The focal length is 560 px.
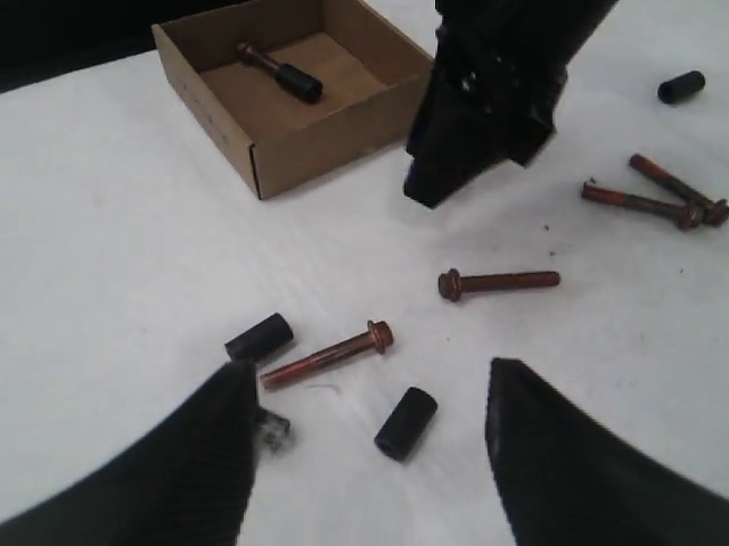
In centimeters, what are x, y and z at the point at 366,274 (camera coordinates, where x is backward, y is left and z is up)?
(-33.8, -0.1, -1.6)

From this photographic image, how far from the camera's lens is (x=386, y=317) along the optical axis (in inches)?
12.61

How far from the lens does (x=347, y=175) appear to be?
0.387 meters

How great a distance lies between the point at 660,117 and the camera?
0.433 meters

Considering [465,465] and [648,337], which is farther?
[648,337]

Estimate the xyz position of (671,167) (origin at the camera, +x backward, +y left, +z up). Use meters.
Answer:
(-0.400, -0.216, 0.057)

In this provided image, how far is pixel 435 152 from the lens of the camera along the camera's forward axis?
0.901 ft

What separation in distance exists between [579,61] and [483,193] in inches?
7.09

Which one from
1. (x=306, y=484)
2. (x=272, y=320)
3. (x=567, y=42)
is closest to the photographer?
(x=567, y=42)

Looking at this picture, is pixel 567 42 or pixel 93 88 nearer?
pixel 567 42

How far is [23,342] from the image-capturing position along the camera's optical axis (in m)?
0.307

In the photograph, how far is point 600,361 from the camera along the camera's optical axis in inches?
12.13

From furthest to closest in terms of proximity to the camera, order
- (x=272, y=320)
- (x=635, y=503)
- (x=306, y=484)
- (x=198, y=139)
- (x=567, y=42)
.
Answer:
1. (x=198, y=139)
2. (x=272, y=320)
3. (x=306, y=484)
4. (x=567, y=42)
5. (x=635, y=503)

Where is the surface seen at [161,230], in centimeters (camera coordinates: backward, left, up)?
(-35.4, 12.8, 1.2)

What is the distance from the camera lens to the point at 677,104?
443 millimetres

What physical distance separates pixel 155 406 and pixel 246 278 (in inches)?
3.40

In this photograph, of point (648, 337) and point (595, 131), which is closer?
point (648, 337)

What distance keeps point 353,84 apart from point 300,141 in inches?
4.54

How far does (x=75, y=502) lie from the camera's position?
6.9 cm

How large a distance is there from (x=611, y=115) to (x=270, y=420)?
339 millimetres

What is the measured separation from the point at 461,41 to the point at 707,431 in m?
0.229

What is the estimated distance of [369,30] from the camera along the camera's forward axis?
0.432 metres

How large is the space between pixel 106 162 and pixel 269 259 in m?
0.143
